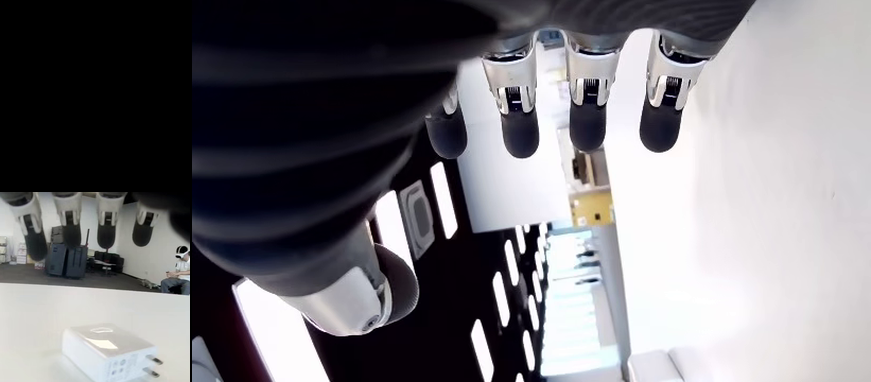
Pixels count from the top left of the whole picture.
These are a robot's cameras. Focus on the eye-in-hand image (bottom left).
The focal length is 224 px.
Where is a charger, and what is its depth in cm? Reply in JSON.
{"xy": [107, 355], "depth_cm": 16.0}
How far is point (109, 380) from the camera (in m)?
0.166
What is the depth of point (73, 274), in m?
4.736
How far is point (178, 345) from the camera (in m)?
0.274
